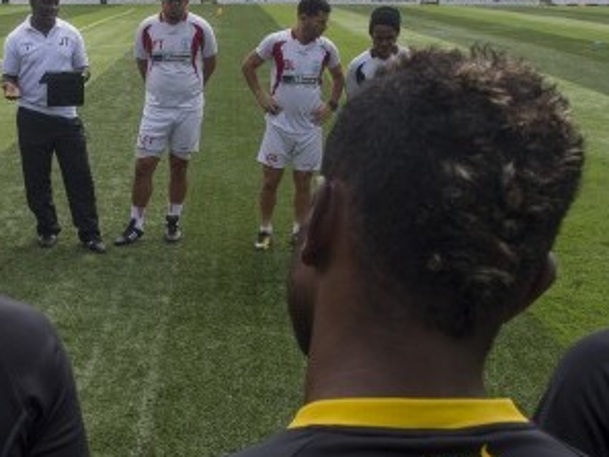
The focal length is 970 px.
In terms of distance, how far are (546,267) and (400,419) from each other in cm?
32

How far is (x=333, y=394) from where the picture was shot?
1.25 metres

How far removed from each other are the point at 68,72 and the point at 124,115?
690 cm

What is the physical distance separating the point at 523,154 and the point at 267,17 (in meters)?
36.4

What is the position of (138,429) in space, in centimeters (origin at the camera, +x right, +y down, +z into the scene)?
(-91, 111, 531)

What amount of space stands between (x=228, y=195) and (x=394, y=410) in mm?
9805

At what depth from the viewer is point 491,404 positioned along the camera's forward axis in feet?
4.23

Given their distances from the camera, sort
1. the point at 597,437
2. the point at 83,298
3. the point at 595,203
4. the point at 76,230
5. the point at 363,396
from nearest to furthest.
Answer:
the point at 363,396 < the point at 597,437 < the point at 83,298 < the point at 76,230 < the point at 595,203

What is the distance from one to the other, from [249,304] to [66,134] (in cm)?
238

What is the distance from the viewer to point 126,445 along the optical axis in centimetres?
511

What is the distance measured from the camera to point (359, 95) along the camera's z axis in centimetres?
135

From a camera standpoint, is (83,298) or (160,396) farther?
(83,298)

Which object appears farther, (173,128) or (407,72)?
(173,128)

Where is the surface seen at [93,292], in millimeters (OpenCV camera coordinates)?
(-1654, 501, 7538)

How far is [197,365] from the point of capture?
625cm

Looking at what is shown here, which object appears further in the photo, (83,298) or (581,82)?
(581,82)

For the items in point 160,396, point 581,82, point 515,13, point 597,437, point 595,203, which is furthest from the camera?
point 515,13

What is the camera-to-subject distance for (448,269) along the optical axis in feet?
4.06

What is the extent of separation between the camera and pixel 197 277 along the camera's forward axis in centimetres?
809

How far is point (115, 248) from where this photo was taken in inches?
343

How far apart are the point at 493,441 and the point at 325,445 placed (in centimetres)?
21

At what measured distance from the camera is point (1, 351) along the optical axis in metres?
1.84

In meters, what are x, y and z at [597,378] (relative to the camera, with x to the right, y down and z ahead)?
(0.54, 0.28, 2.00)
